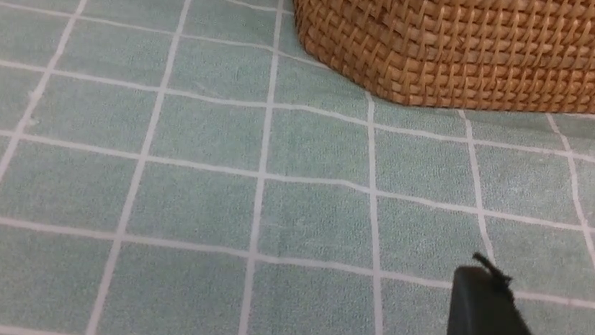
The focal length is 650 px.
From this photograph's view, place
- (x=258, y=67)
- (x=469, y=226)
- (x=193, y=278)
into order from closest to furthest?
(x=193, y=278) < (x=469, y=226) < (x=258, y=67)

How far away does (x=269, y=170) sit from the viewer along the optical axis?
0.27 m

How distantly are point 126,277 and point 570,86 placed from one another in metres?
0.23

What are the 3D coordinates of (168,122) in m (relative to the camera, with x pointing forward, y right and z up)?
(0.276, -0.055, 0.019)

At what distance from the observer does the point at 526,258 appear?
267 mm

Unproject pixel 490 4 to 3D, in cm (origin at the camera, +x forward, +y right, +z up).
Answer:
(27.6, 8.3, 7.0)

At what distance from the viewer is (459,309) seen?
0.345 ft

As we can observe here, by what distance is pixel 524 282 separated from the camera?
25.8cm

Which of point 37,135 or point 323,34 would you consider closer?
point 37,135

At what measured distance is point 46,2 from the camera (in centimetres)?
31.2

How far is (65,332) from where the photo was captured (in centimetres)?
20.8

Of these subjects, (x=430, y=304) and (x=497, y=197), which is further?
(x=497, y=197)

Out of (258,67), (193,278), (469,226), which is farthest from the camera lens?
(258,67)

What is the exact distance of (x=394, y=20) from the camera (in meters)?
0.28

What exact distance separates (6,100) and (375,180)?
15.6 cm

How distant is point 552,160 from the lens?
0.31 meters

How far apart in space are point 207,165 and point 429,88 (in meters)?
0.11

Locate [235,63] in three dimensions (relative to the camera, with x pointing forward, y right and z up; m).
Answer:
(0.311, -0.030, 0.050)

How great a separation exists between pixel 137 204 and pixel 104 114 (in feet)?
0.16

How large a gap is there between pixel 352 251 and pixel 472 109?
0.11m

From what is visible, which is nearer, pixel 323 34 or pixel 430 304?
pixel 430 304

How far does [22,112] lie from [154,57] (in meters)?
0.07

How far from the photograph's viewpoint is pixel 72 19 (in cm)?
30.8
